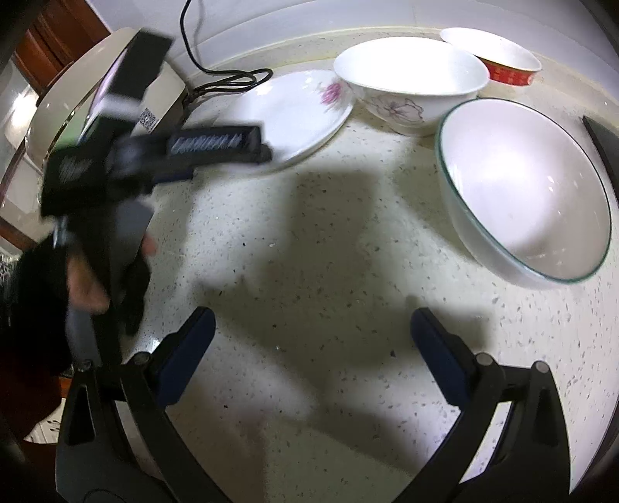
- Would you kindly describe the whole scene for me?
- Several bowls and a plate sit on a pale, speckled surface beside a white wall. Dark gripper jaws reach in from the bottom, and a hand holds a black device on the left. A black cable lies near the plate at the back.
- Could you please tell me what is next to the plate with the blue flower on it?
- The plate's flower is actually pink; a floral bowl is beside it.
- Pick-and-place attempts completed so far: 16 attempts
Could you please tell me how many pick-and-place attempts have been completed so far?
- So far, 16 attempts have been completed.
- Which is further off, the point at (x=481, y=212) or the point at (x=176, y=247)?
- I think the point at (x=176, y=247).
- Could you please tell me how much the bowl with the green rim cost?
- I'm sorry, but the photo can't show what that bowl cost.
